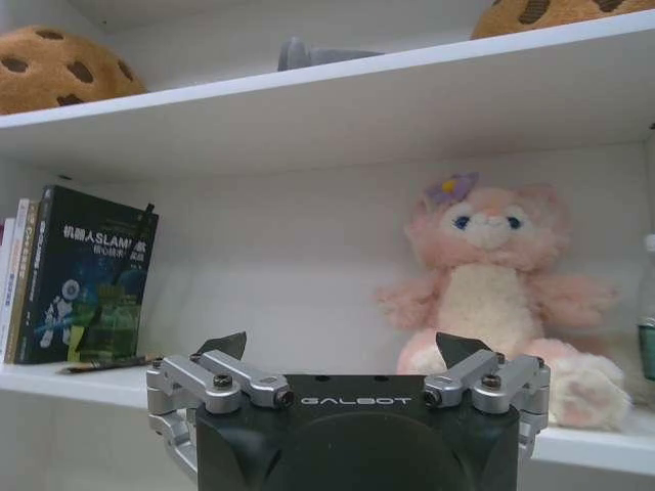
**Compare the depth of the point at x=19, y=231 and the point at x=245, y=31; which is closer to the camera? Return JSON.**
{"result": "point at x=19, y=231"}

**Based on this photo, what's the distance between the point at x=481, y=80 and the point at x=237, y=120? Give it in centimetres. Return JSON.**
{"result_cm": 28.4}

**depth from camera for the point at x=481, y=80
Give it in centimetres. Return JSON.**
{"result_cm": 40.1}

